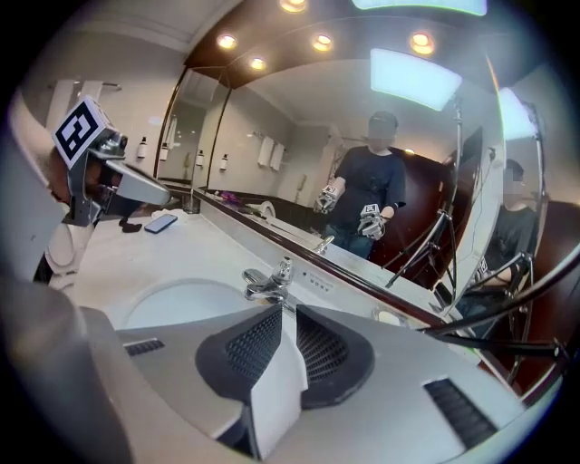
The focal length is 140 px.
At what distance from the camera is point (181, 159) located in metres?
1.140

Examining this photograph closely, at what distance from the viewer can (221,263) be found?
0.436 m

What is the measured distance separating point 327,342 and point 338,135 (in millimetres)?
2332

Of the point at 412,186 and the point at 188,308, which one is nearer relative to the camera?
the point at 188,308

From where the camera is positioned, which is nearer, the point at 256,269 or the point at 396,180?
the point at 256,269

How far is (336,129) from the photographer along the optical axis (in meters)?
1.636

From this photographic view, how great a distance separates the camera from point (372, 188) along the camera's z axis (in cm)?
84.3

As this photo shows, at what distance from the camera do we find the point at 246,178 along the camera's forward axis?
1578 mm

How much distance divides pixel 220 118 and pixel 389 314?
5.896 feet

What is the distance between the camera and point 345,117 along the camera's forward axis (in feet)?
4.587

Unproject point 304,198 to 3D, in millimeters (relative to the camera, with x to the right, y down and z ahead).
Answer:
(188, -513, 1961)

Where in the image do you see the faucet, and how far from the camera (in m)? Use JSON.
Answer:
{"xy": [270, 283], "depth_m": 0.321}

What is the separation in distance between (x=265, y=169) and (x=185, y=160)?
3.218ft

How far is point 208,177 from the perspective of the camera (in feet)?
4.018

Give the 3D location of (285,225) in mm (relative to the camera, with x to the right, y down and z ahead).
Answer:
(-49, -70, 1081)

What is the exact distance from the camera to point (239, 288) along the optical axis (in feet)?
1.174

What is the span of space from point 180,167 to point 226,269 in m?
1.509

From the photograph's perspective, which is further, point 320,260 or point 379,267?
point 379,267
